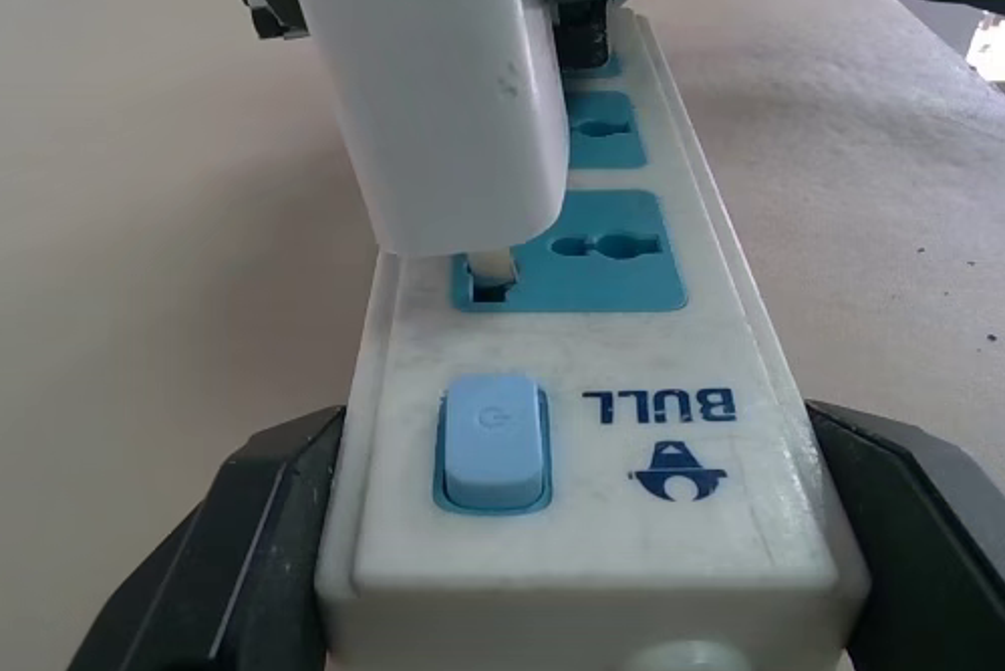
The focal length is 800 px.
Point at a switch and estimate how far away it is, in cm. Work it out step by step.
Position in the image: (494, 446)
Edge pixels: (438, 443), (548, 443)
Span in the image = 548 - 438 = 110 px
Physical span ≈ 1.2 cm
Depth = focal length * physical span / span in the image = 800 * 1.2 / 110 = 8.7 cm
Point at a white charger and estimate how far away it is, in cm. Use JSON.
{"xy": [434, 71], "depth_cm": 8.3}
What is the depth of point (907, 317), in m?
0.15
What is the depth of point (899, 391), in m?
0.14
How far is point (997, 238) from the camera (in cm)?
17.5
